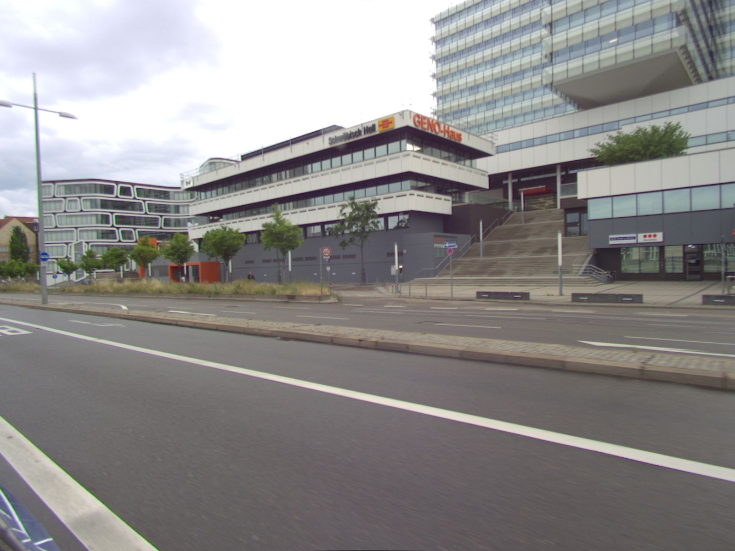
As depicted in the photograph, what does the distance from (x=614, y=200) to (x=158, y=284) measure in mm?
41974

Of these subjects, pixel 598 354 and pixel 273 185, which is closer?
pixel 598 354

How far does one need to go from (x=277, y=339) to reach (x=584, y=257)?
35782mm

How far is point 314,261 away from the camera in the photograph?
6078 centimetres

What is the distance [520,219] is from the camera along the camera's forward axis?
57.6 m

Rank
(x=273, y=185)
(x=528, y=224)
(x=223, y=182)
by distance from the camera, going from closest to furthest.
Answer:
(x=528, y=224), (x=273, y=185), (x=223, y=182)

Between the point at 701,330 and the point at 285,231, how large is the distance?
95.3ft

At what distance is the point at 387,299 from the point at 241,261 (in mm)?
49660

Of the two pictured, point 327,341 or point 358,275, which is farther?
point 358,275

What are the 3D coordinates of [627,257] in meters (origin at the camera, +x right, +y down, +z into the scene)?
(22.09, -1.50, 38.88)

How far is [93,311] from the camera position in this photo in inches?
813

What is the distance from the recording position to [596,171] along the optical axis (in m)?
38.3

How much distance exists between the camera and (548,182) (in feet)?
218

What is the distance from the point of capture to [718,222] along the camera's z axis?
3336 cm

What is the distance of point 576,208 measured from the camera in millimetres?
46262

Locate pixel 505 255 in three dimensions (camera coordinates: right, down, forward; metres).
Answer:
(13.94, -1.91, 46.41)

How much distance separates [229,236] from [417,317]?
28441mm

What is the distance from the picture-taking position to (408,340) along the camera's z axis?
352 inches

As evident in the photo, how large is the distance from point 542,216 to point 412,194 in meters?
18.4

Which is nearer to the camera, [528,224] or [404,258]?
[404,258]

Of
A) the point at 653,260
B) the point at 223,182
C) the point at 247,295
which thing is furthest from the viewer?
the point at 223,182

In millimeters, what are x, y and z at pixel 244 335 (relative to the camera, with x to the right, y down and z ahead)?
(-3015, 1425, 11233)

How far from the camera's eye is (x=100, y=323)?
15.0 m
